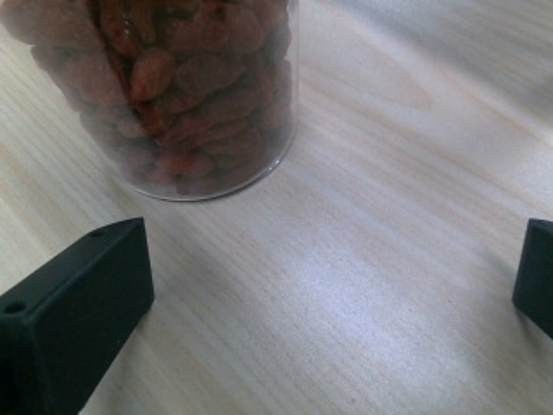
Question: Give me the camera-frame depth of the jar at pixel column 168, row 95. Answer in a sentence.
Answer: The jar at pixel column 168, row 95 sits about 10.3 cm away.

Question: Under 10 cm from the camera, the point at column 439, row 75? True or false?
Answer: False.

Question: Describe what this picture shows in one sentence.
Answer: A clear container full of reddish-brown, dried-looking pieces stands on a pale wood-grain surface, with two black gripper fingers at the left and right edges.

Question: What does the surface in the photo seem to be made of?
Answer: It seems to be made of pale wood or a wood-effect material.

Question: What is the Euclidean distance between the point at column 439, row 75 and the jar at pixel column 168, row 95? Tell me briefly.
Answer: 13.4 cm

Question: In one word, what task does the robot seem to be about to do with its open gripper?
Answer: Grasping

